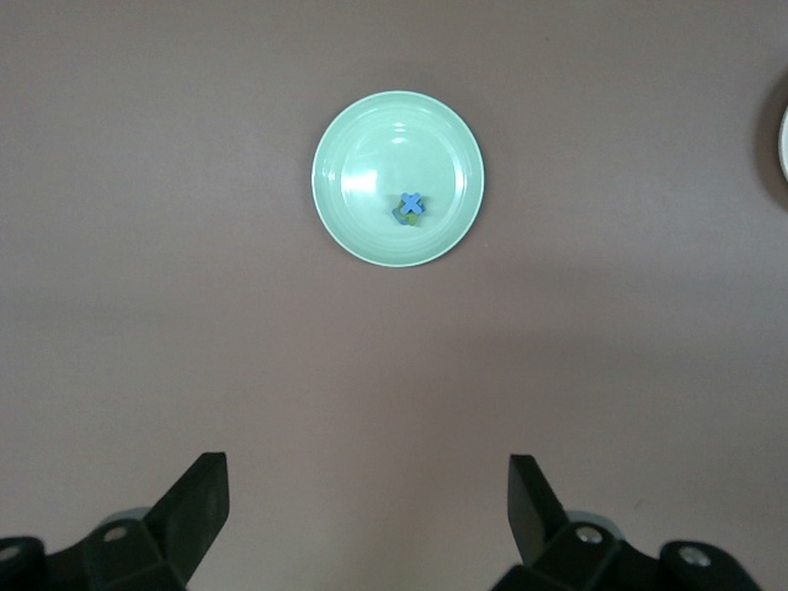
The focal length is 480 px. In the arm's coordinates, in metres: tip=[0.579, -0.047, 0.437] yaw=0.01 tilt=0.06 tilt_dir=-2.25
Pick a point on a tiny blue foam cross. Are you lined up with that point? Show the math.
Tiny blue foam cross: pixel (411, 200)
Going straight down, the gripper lands at: (403, 302)
Offset right in the image: about 0.013 m
Offset up in the image: about 0.125 m
Image right, in the arm's axes = (cos(yaw), sin(yaw)) = (cos(0.01), sin(0.01)) = (1.000, 0.010)
Image up, in the arm's axes = (-sin(yaw), cos(yaw)) = (-0.010, 1.000)
Move = offset right * image right + offset up * image up = 0.013 * (1.000, 0.010) + 0.125 * (-0.010, 1.000) = (0.012, 0.125) m
New position = tip + move = (0.579, -0.047) + (0.012, 0.125) = (0.591, 0.078) m
Distance to move = sqrt(0.012^2 + 0.125^2) = 0.126 m
Lined up (within 0.02 m)? 0.126 >= 0.02, so no
